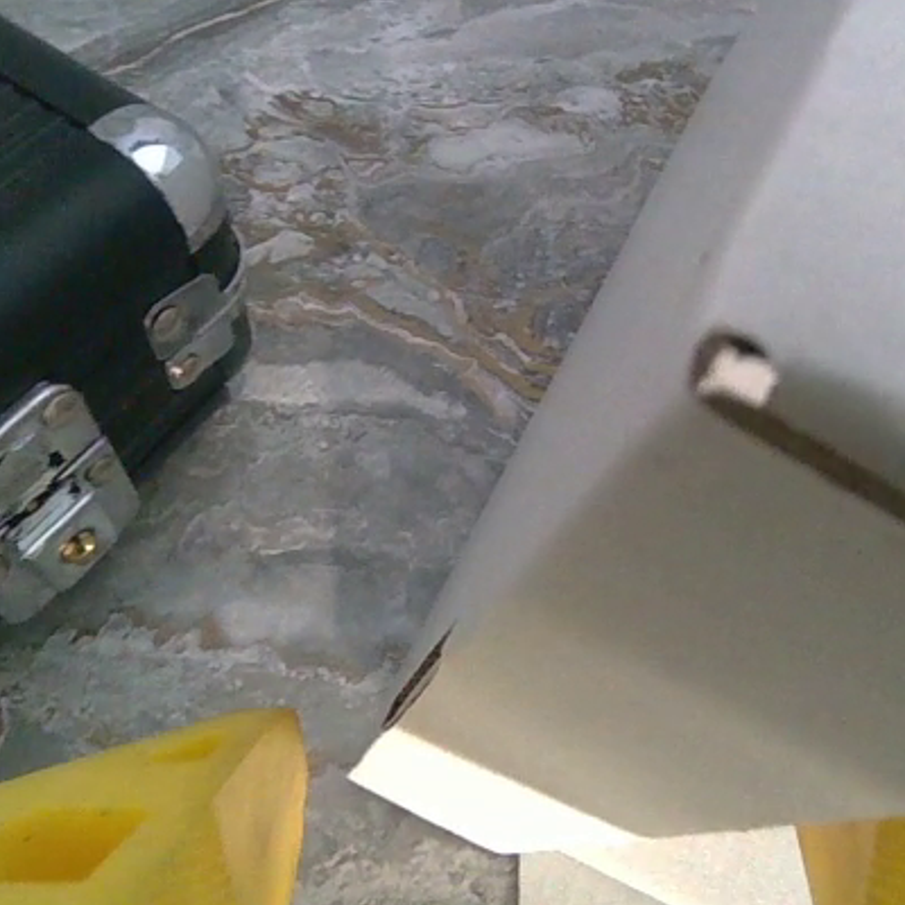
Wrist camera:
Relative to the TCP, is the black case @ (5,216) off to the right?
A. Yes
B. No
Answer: B. No
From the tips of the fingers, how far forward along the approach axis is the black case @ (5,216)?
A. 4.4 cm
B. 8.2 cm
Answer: A. 4.4 cm
